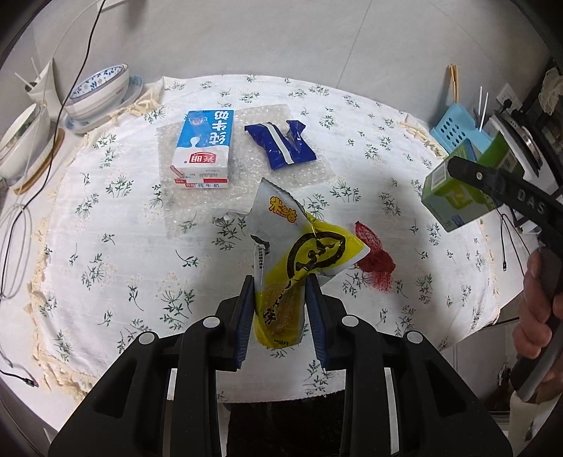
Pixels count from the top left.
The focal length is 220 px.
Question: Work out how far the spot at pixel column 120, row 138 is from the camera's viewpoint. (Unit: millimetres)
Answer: 263 millimetres

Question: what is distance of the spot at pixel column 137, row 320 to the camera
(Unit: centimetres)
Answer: 18 centimetres

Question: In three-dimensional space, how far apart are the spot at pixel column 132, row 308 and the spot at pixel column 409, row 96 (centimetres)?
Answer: 70 centimetres

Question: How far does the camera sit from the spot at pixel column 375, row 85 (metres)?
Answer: 0.40 metres

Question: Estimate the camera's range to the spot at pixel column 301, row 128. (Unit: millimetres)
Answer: 293 millimetres

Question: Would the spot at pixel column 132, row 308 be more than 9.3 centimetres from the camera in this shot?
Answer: yes

